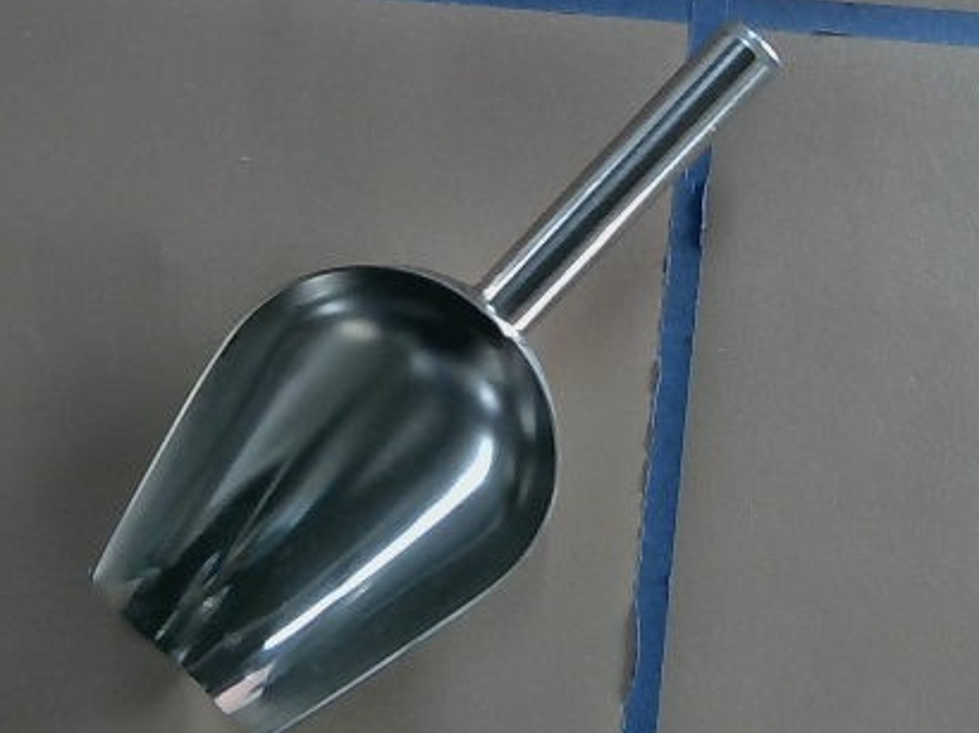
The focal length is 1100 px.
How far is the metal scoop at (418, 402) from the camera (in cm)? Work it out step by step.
Physical span ≈ 23.5 cm
Opposite edges: (168, 653), (770, 50)
Span in pixels = √((770 - 168)² + (653 - 50)²) = 852 px
Depth = focal length × physical span / span in pixels = 1100 × 23.5 / 852 = 30.3 cm
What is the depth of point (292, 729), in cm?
33.1
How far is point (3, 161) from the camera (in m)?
0.333
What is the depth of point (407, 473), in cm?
30.2
